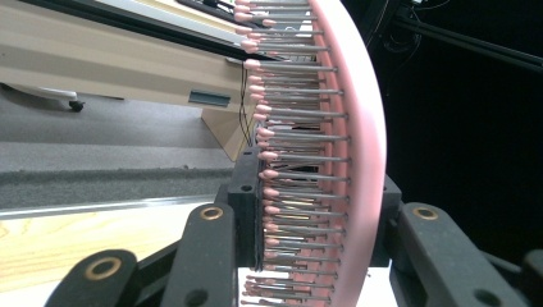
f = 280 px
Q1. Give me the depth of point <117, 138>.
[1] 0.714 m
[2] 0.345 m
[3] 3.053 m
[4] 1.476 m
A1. [4] 1.476 m

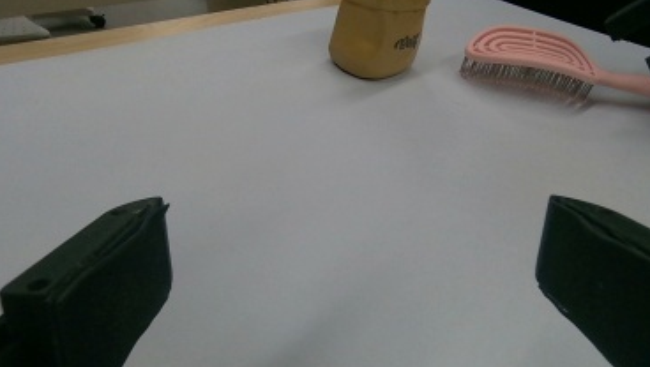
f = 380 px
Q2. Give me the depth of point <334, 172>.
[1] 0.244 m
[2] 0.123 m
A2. [1] 0.244 m

